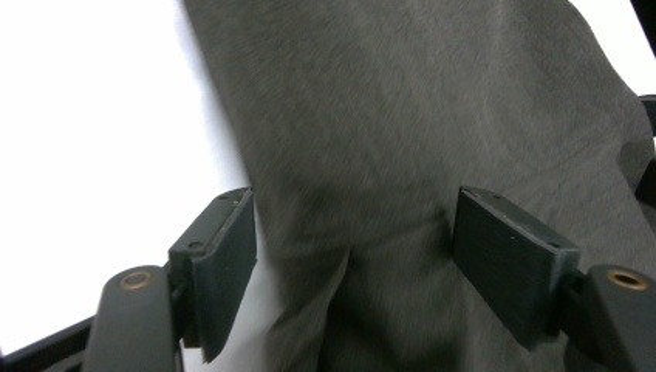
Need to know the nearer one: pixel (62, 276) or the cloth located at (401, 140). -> Pixel (62, 276)
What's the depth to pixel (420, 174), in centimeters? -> Around 13.9 centimeters
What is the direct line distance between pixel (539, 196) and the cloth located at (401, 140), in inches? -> Around 3.7 inches
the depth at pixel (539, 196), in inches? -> Around 7.0 inches
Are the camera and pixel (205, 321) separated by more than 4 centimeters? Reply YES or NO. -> YES
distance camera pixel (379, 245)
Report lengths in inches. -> Around 5.0 inches
